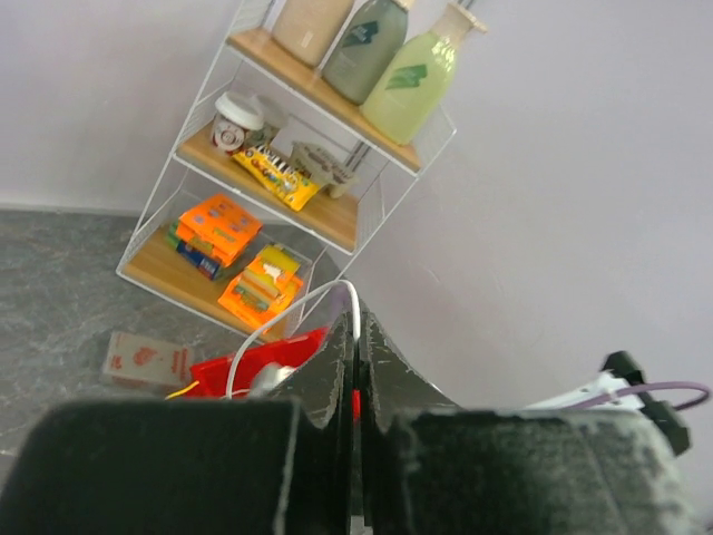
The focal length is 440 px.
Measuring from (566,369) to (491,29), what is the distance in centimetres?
70.6

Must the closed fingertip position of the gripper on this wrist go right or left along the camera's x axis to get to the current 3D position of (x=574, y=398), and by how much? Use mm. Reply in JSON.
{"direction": "right", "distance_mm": 223}

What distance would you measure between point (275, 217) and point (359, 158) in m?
0.261

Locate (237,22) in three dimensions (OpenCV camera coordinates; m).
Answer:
(-0.158, -0.308, 0.543)

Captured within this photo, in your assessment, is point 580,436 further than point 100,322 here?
No

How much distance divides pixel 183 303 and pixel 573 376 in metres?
0.723

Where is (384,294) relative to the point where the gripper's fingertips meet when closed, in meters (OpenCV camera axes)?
(0.055, 0.045, 0.934)

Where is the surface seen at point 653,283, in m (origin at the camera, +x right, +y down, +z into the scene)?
(0.498, 0.026, 0.743)

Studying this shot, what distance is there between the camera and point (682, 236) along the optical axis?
2.344 ft

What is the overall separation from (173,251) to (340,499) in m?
0.808

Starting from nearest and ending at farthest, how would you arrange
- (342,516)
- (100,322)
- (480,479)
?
(480,479) < (342,516) < (100,322)

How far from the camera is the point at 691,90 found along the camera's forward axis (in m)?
0.699

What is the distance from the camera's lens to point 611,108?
77.1 cm

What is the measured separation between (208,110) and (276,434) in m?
0.703

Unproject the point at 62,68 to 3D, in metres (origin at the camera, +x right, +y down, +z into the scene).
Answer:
(-0.420, -0.279, 0.604)

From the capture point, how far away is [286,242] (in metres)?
1.060

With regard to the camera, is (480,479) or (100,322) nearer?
(480,479)

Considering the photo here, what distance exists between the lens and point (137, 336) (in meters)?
0.609

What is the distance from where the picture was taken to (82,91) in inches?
25.17

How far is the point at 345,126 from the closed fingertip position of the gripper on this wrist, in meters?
0.466

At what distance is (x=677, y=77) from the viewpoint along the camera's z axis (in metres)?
0.709

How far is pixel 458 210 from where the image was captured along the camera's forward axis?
3.156 feet

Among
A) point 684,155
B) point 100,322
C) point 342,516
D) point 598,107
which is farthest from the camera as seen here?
point 598,107

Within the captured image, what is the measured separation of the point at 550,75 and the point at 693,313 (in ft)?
1.629

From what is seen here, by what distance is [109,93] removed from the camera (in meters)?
0.663

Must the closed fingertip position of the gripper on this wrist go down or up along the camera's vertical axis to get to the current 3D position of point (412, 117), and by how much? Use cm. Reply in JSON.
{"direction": "up", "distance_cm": 22.6}
